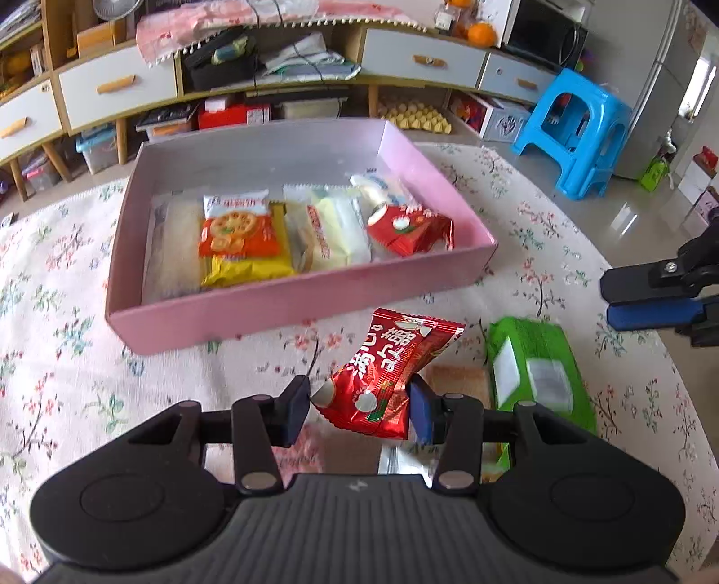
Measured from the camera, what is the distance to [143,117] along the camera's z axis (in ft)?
2.389

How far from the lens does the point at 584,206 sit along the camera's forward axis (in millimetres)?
1023

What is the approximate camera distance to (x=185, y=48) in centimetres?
59.6

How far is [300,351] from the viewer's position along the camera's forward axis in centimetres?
19.4

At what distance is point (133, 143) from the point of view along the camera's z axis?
80.3 centimetres

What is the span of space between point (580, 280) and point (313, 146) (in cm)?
29.5

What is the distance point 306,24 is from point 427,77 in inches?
17.55

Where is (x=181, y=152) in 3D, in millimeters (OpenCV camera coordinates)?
(-159, -139, 252)

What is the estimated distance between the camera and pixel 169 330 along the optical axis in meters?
0.162

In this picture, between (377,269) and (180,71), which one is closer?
(377,269)

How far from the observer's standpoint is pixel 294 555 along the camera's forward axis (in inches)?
1.62

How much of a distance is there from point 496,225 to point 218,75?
844 mm

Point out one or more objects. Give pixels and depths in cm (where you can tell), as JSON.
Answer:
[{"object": "shallow pink cardboard box", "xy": [279, 306], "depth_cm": 18.2}, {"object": "orange-and-yellow cracker pack", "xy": [240, 237], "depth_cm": 19.0}, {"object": "floral tablecloth", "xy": [67, 351]}, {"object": "pale yellow-white packet", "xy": [332, 234], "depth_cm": 23.0}]

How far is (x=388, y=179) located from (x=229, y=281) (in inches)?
6.68

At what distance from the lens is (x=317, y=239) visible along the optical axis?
223 mm

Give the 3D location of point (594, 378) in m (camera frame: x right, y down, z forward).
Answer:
(0.186, 0.058, 0.208)

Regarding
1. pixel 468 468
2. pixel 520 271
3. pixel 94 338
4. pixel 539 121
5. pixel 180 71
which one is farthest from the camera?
pixel 539 121

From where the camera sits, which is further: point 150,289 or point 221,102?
point 221,102
